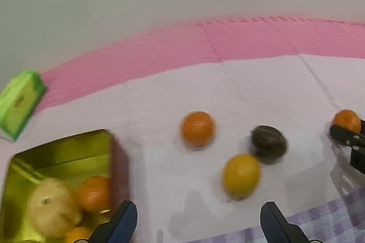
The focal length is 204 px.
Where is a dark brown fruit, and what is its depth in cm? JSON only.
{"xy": [269, 140], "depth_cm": 18.9}
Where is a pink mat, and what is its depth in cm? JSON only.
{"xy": [229, 41], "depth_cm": 32.7}
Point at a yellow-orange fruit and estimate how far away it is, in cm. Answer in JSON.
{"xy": [241, 175], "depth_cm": 17.3}
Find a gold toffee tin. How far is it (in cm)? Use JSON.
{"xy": [64, 147], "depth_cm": 20.2}
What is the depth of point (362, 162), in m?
0.139
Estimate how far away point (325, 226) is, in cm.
16.5
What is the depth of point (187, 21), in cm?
36.1
